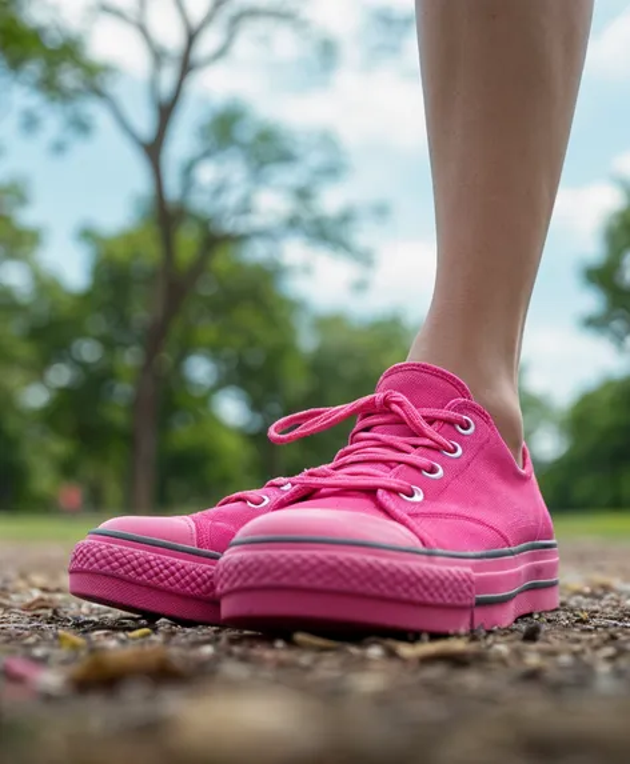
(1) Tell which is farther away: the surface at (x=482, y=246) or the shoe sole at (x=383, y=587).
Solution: The surface at (x=482, y=246)
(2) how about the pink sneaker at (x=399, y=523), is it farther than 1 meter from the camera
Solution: No
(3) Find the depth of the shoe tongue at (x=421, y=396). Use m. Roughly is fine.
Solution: About 0.90 meters
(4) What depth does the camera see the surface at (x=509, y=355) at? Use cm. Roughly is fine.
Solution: About 92 centimeters
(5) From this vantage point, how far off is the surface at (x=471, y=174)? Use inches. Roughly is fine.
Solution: About 35 inches
